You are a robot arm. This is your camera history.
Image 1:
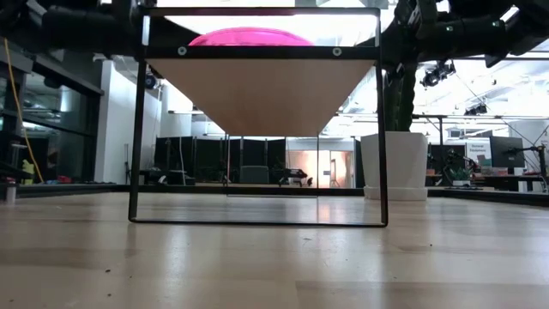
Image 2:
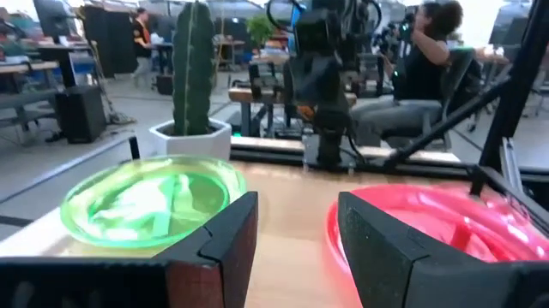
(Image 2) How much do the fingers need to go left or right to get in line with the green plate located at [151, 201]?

0.135m to the left

